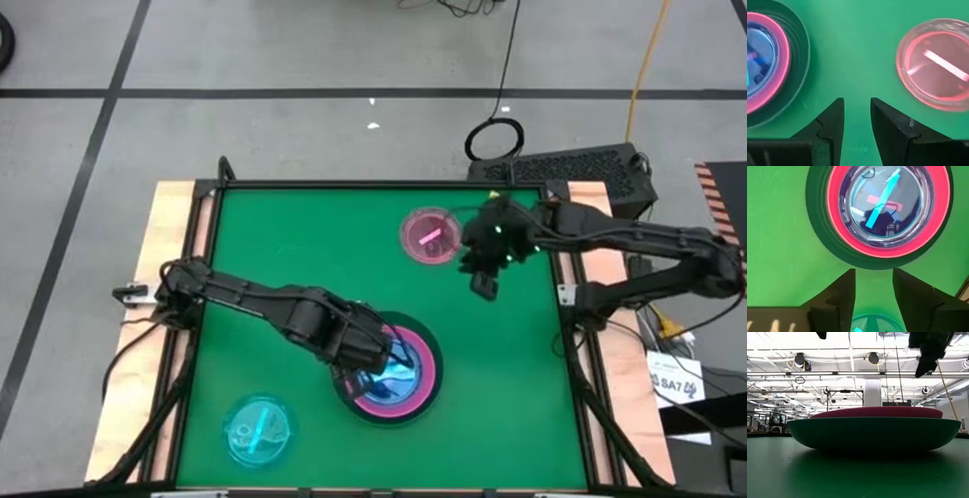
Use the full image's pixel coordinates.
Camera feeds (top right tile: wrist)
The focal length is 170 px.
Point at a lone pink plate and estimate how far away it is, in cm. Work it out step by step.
Location: (948, 63)
Opposite edges: (949, 19), (949, 110)
Size in pixels = 110 - 19 = 91 px
Actual size ≈ 15.8 cm
Depth = focal length * actual size / size in pixels = 170 * 15.8 / 91 = 29.5 cm
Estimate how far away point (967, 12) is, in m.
0.297
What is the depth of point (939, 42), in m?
0.289
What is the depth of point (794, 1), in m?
0.348
